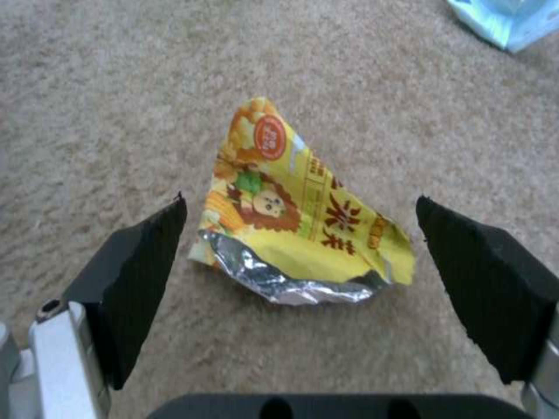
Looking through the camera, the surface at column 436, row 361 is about 0.140 metres away.
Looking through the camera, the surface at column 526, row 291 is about 0.074 metres away.
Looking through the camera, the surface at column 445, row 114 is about 0.223 metres away.
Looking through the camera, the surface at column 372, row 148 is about 0.202 metres away.
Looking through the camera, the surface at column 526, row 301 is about 0.074 metres away.
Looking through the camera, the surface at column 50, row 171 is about 0.175 metres away.
